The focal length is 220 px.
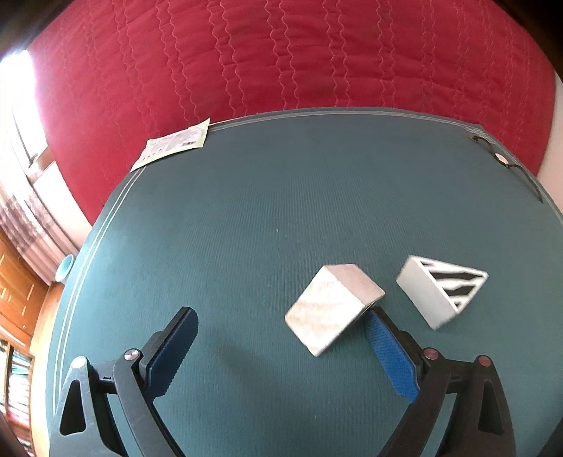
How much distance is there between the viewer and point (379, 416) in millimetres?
79

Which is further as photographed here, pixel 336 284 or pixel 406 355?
pixel 336 284

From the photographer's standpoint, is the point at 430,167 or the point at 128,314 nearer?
the point at 128,314

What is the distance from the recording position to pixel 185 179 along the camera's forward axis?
234mm

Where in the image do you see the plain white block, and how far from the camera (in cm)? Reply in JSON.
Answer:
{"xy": [334, 306], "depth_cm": 10.1}

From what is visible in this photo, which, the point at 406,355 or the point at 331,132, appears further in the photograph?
the point at 331,132

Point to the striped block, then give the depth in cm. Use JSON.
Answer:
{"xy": [439, 288], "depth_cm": 8.8}

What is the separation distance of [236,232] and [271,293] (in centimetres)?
6.2

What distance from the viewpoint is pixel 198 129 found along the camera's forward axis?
12.73 inches

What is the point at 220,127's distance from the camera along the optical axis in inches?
13.08

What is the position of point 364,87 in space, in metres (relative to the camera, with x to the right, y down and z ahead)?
(0.155, -0.304, 0.310)

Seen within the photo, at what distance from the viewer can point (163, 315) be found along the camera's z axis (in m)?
0.131

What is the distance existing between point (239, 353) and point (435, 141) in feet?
1.175

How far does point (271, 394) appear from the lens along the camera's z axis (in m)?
0.096

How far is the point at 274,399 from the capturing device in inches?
3.71

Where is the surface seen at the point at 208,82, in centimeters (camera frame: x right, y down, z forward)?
(-13.9, -30.6, 30.1)

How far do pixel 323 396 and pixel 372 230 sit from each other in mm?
119

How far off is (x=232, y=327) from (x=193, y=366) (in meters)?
0.035

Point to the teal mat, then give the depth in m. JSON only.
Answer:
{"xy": [246, 210], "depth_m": 0.184}

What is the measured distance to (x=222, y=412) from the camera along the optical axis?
0.090 m
